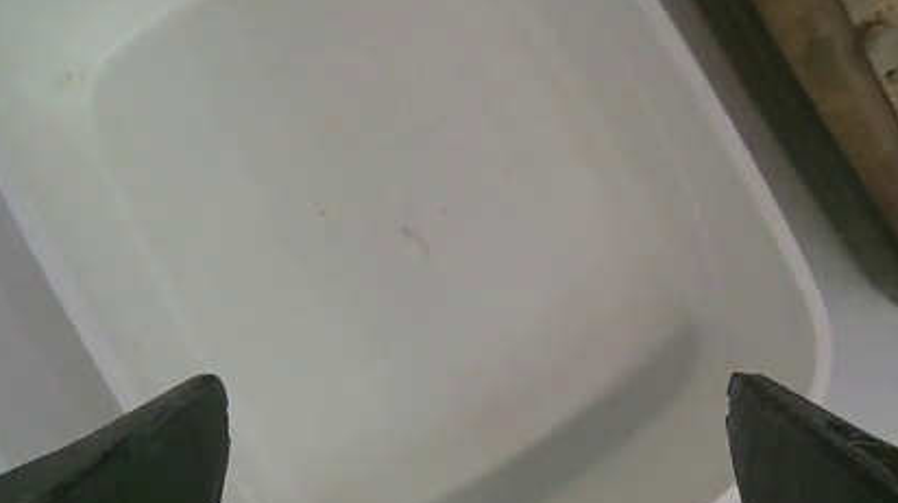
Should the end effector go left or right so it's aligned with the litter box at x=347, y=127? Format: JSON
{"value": "left"}
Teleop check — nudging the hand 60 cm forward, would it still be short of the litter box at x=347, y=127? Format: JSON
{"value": false}
